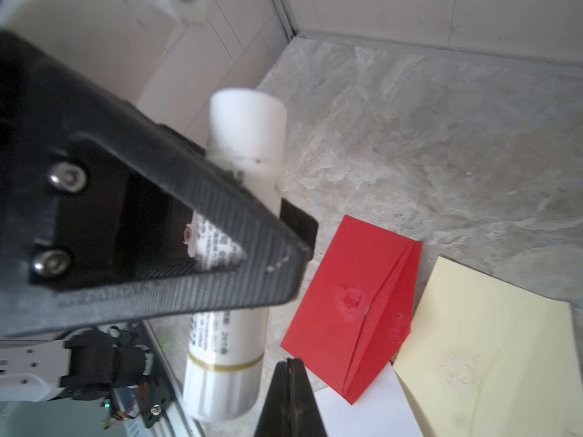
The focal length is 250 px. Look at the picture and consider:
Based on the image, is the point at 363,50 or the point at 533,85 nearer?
the point at 533,85

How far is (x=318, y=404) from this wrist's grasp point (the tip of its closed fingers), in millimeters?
292

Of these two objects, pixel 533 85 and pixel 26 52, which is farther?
pixel 533 85

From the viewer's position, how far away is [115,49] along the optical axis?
0.10 meters

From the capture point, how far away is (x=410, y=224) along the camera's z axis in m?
0.36

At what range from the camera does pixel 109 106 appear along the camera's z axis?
0.193 ft

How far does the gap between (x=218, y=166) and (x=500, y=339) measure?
0.35 m

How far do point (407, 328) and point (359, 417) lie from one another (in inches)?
4.91

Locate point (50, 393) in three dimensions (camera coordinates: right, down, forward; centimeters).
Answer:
(-32.7, 22.1, 30.4)

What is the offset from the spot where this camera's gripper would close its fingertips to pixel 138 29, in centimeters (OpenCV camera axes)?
(-5.7, -12.6, 0.9)

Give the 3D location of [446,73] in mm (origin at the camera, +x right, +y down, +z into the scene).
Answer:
(258, -226, 436)

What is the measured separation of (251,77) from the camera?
0.69m

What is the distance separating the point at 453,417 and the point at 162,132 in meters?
0.37

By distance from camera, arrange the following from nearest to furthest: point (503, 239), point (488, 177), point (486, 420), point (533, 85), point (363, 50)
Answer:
point (486, 420) < point (503, 239) < point (488, 177) < point (533, 85) < point (363, 50)

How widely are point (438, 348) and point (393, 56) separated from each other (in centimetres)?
48.2

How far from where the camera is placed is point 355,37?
0.59 m

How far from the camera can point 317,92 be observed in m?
0.55

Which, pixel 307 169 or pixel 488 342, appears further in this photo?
pixel 307 169

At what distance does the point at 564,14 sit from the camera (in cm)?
35.3

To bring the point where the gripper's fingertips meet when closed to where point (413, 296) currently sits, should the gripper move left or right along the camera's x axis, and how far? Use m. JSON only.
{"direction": "right", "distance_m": 0.150}

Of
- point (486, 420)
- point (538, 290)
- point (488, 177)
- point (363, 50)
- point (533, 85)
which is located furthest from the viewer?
point (363, 50)

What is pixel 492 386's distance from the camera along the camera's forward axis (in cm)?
25.9

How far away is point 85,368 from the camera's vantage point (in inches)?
13.46

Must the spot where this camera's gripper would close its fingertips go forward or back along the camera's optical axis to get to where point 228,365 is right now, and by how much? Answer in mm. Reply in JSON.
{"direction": "back", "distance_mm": 23}

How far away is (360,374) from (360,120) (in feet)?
1.30

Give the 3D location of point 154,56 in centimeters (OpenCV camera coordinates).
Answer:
(-6.1, -6.6, 11.0)

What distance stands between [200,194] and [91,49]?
7.8 cm
